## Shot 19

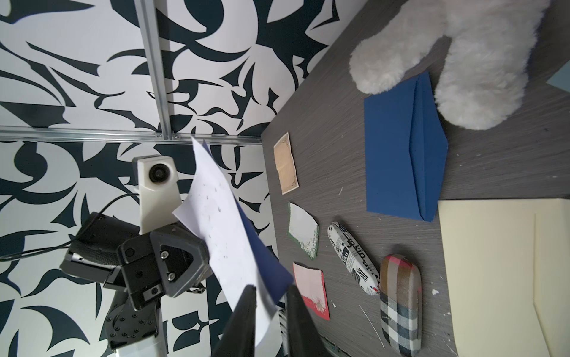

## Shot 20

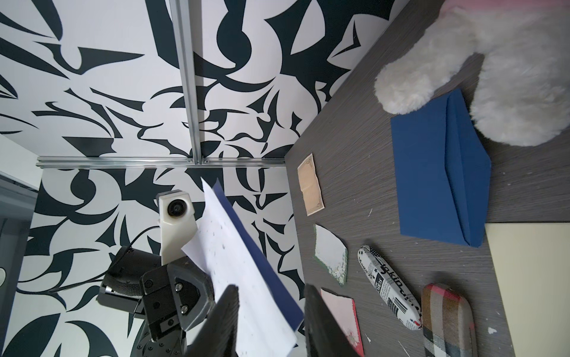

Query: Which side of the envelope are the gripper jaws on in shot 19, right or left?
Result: left
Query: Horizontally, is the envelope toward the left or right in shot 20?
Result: right
